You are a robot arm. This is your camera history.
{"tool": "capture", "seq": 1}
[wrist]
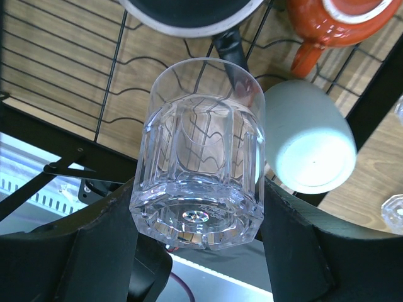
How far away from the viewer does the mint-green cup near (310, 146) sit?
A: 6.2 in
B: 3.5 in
A: 6.2 in

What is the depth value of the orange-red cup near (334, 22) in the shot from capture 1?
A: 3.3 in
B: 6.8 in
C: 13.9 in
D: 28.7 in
B: 6.8 in

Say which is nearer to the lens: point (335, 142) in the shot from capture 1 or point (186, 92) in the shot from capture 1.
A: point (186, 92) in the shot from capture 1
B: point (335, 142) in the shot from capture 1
A: point (186, 92) in the shot from capture 1

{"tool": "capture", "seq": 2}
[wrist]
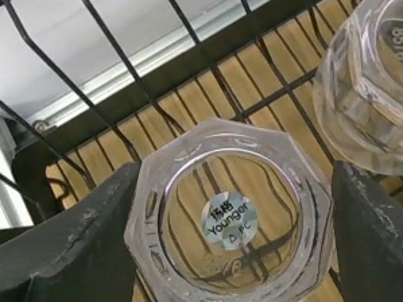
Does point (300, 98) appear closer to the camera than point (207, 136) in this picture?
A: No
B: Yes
A: No

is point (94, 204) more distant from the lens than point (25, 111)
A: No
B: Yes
A: No

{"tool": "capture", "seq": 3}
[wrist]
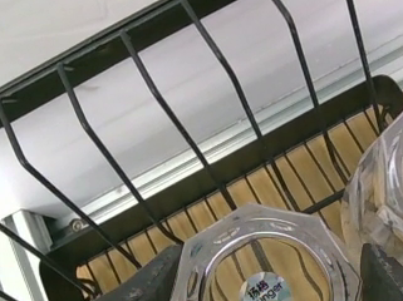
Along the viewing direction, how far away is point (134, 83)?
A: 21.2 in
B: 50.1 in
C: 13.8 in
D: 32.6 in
C: 13.8 in

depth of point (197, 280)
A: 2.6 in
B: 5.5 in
B: 5.5 in

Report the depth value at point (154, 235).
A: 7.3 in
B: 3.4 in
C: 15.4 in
C: 15.4 in

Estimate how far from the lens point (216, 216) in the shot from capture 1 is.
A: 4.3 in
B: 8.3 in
A: 4.3 in

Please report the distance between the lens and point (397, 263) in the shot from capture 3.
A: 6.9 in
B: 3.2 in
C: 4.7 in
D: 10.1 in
C: 4.7 in

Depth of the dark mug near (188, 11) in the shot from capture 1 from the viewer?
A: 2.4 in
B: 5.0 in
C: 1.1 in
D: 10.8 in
B: 5.0 in

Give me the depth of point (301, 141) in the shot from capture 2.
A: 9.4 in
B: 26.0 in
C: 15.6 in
C: 15.6 in

